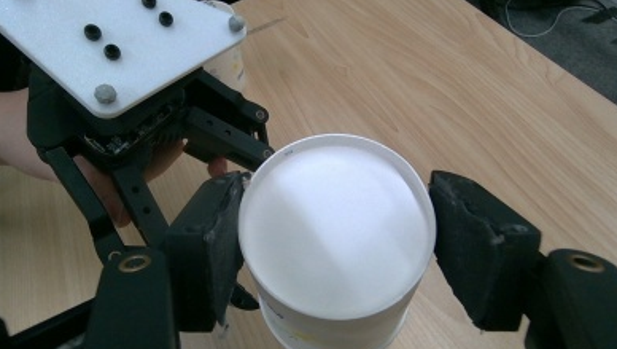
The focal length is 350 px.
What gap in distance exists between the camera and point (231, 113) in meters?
0.184

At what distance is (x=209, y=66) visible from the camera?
13.37 inches

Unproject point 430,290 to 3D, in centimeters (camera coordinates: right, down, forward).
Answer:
(9.2, 8.8, 25.9)

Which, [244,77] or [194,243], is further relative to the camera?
[244,77]

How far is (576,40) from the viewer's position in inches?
50.16

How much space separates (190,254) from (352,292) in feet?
0.125

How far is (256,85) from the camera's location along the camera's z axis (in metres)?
0.392

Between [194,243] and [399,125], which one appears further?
[399,125]

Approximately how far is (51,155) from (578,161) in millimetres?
375

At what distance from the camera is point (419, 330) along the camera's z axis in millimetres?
246

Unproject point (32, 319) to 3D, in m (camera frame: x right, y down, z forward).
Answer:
(-0.228, 0.120, 0.281)

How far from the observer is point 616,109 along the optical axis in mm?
323

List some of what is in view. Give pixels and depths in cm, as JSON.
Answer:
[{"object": "top cup", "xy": [337, 233], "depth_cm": 8.9}]

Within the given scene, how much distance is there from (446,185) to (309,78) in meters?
0.319

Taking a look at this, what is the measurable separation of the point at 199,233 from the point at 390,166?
0.181ft

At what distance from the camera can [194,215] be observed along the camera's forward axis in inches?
2.92

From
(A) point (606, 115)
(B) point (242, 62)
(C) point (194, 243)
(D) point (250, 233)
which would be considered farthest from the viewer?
(B) point (242, 62)

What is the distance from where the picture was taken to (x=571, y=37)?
1286 mm
